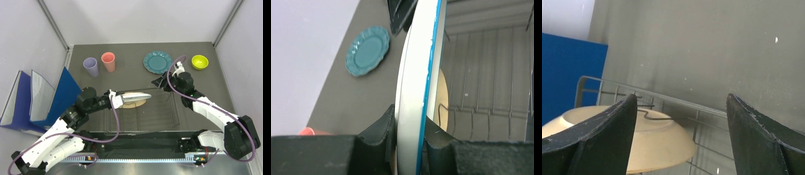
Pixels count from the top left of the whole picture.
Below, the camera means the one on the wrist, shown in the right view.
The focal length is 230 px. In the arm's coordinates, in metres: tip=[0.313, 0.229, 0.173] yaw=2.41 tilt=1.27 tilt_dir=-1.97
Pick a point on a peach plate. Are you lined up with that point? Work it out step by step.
Peach plate: pixel (658, 144)
Spot straight below the gripper: (782, 111)
Offset right in the image: about -0.091 m
Offset up in the image: about -0.035 m
Image right, in the arm's axes = (cos(yaw), sin(yaw)) = (cos(2.41), sin(2.41)) = (-0.744, 0.668)
Image up, in the arm's axes = (-sin(yaw), cos(yaw)) = (-0.668, -0.744)
Move = offset right * image right + offset up * image up = -0.091 * (-0.744, 0.668) + (-0.035) * (-0.668, -0.744) = (0.091, -0.035) m
New position = tip + move = (0.313, 0.229) + (0.091, -0.035) = (0.404, 0.194) m
Distance to move = sqrt(0.091^2 + (-0.035)^2) = 0.097 m
Lined up (within 0.02 m)? 0.097 >= 0.02, so no
